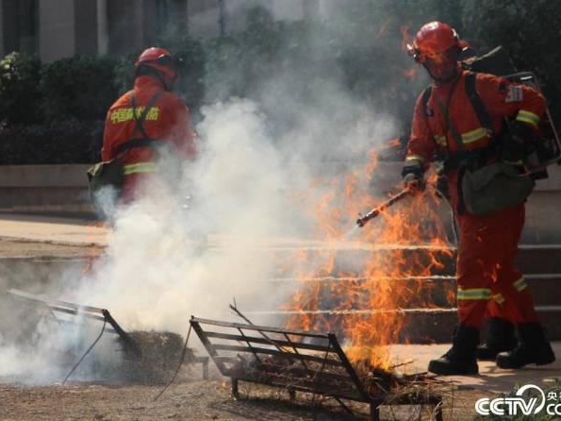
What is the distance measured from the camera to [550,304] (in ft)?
47.5

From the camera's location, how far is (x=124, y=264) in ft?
44.9

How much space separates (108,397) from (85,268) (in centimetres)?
499

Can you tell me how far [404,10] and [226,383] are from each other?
10.2m

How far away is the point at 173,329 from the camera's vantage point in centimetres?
1216

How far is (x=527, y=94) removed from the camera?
450 inches

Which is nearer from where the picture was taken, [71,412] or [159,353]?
[71,412]

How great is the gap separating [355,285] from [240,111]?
7.52 feet

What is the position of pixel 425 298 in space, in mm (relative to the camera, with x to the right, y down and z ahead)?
(1063, 645, 14194)

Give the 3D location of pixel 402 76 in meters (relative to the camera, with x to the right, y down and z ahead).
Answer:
(1.28, -1.40, 20.34)

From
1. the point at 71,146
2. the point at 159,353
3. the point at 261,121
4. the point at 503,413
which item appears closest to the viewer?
the point at 503,413

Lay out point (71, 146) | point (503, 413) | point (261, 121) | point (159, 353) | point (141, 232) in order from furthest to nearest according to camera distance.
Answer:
point (71, 146), point (261, 121), point (141, 232), point (159, 353), point (503, 413)

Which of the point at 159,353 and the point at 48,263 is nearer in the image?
the point at 159,353

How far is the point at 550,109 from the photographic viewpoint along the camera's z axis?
19735 mm

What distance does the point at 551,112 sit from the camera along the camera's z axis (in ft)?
64.4

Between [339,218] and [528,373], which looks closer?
[528,373]

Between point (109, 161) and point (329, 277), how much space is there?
1.85m

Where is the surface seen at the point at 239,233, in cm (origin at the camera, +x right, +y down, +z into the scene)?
(-33, 19, 1589)

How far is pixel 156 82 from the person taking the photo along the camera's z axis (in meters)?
14.0

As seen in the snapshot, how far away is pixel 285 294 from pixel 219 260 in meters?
0.56

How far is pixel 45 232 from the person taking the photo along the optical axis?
21.3m

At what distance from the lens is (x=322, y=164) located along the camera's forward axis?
19.7 metres

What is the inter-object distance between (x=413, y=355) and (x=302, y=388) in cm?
357
